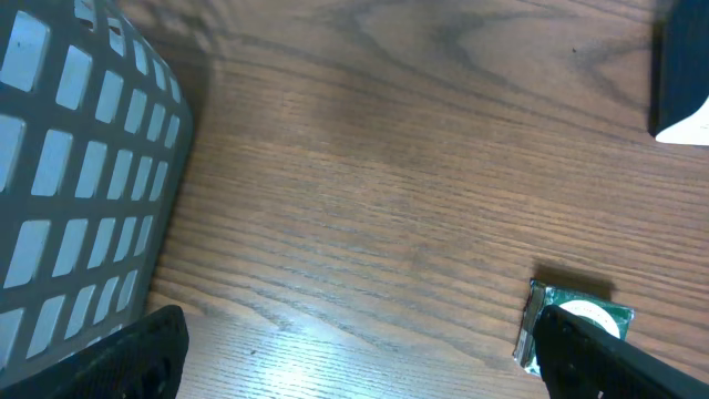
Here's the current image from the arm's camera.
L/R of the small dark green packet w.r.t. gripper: right
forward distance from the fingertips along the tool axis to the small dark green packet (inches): 5
